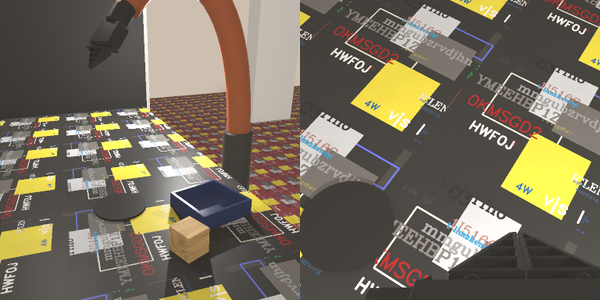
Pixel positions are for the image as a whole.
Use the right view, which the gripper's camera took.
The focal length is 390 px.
**Question:** The coaster at <345, 227> sideways from the fingers: how far? A rough figure will do.
**Answer:** 17 centimetres to the left to line up with the coaster at <345, 227>.

**Question:** I'd like the distance from the camera to the coaster at <345, 227>. A rough figure will do.
**Answer:** Roughly 41 centimetres from the viewpoint.

